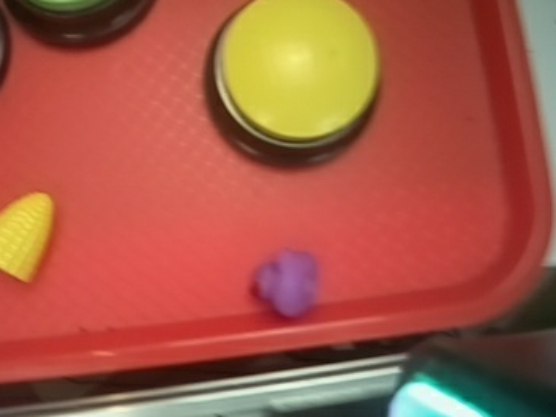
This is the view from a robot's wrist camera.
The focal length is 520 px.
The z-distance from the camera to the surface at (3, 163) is 25.1 cm.
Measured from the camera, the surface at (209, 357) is 24.3 cm away.
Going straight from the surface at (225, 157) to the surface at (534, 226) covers 15.7 cm.
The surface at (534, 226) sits 27.0 cm from the camera.
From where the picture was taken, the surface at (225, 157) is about 26.5 cm away.
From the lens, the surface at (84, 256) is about 25.0 cm away.
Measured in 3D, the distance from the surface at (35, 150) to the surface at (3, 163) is 1.8 cm.
